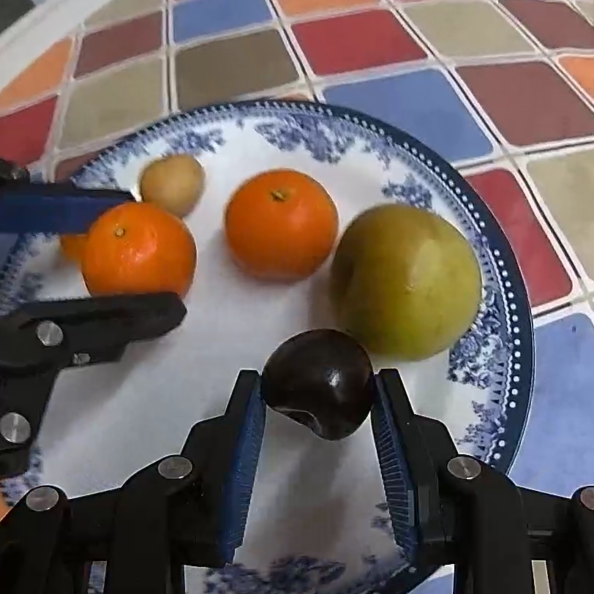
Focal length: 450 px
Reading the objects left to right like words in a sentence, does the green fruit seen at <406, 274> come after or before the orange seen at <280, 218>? after
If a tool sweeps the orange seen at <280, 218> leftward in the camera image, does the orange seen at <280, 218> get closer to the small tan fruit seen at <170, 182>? yes
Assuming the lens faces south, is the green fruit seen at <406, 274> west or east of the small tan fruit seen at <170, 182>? west
